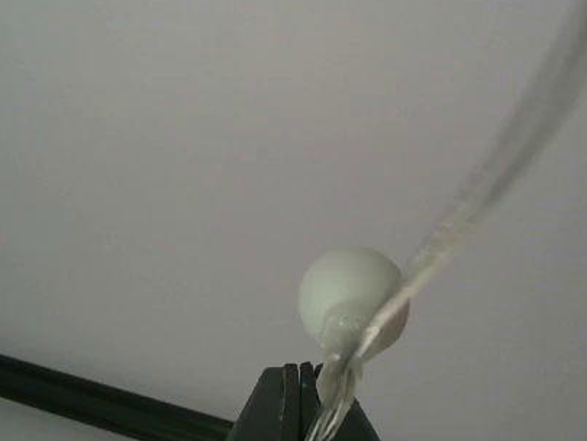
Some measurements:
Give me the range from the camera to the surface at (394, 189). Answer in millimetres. About 424 millimetres from the camera.
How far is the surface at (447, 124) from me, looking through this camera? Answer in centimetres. Close to 39.6 centimetres.
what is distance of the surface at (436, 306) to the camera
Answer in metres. Approximately 0.448 metres.
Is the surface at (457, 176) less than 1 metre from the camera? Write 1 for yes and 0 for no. 1
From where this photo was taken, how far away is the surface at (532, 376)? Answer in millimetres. Close to 447 millimetres.
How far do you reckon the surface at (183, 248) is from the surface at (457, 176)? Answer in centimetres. Estimated: 23.6 centimetres.
